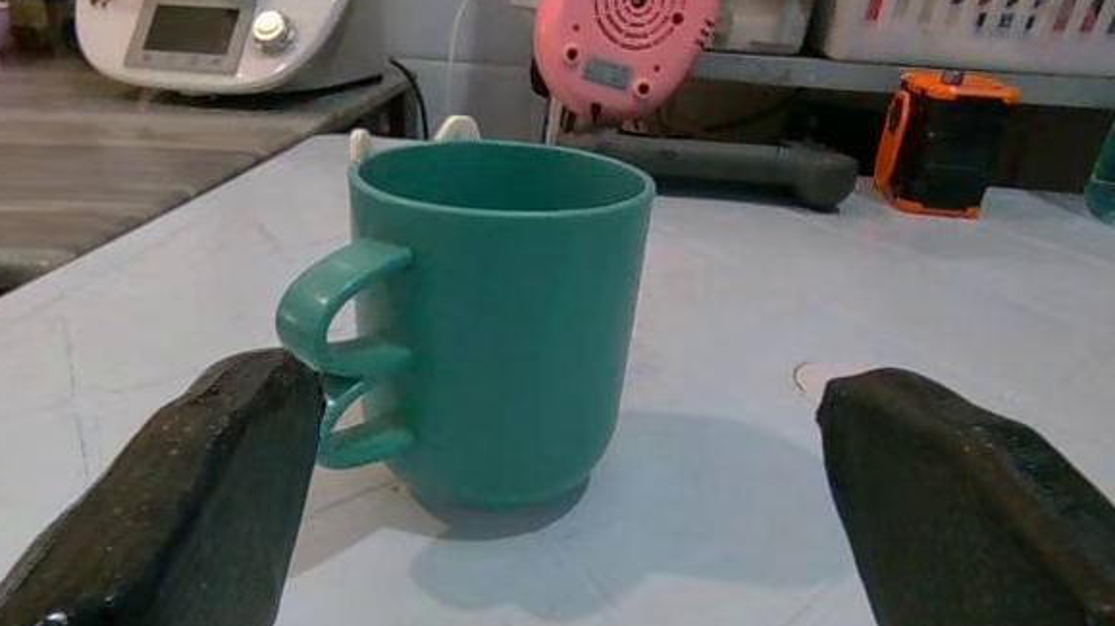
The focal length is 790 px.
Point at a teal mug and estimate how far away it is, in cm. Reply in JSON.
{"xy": [493, 326], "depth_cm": 18.3}
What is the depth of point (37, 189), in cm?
48.8
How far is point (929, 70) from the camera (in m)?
0.586
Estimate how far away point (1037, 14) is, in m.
0.554
